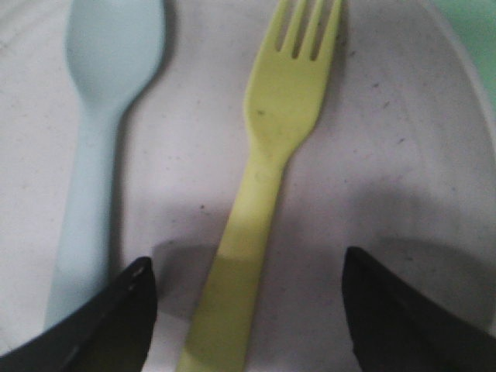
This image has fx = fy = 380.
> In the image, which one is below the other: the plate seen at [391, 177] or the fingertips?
The fingertips
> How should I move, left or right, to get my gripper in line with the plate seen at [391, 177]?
Right
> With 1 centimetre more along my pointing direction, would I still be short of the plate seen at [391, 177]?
Yes
